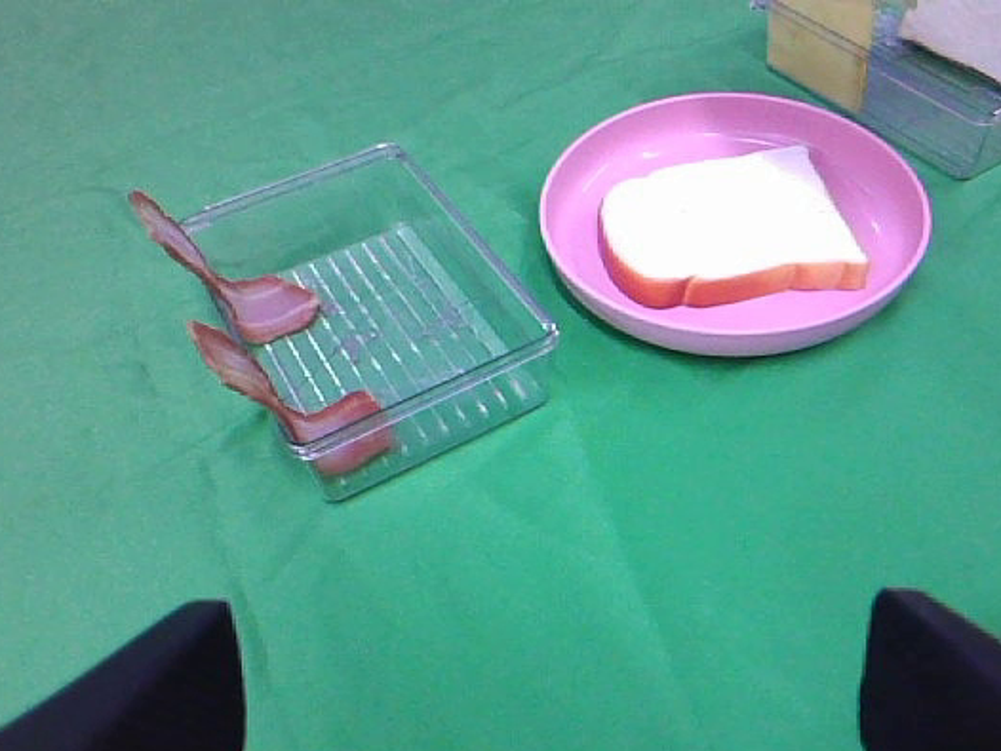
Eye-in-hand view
(1) To line the top bread slice seen at (706, 232) up horizontally with the bacon strip seen at (271, 308) in the image, which way should it slide, right or left?
A. right
B. left
Solution: B.
(2) If the photo were rotated a quarter turn clockwise, would the top bread slice seen at (706, 232) end up nearer the top or bottom?
A. top
B. bottom
Solution: B.
